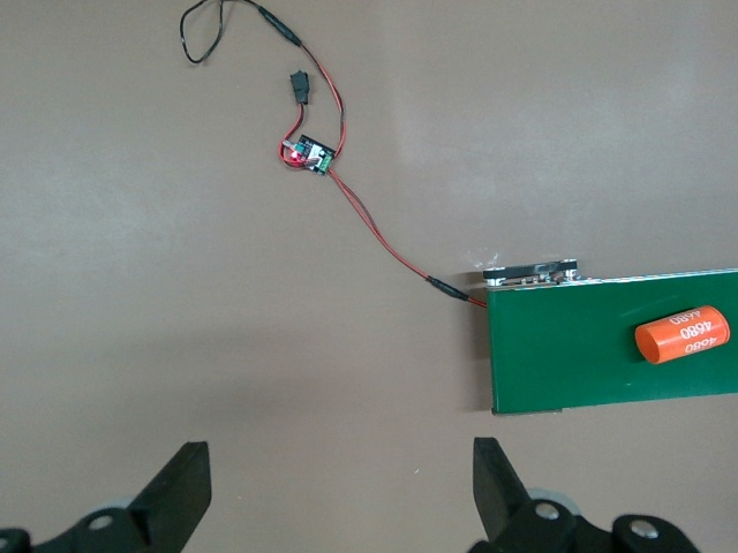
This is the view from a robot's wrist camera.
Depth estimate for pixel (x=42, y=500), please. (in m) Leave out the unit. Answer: 0.622
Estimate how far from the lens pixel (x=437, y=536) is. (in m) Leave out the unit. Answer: 0.624
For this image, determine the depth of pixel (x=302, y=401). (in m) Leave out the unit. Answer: 0.605
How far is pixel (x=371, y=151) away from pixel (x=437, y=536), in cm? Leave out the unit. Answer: 53.6
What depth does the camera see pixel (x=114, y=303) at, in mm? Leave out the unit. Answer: 595
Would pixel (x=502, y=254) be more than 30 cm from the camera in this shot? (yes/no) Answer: Yes.
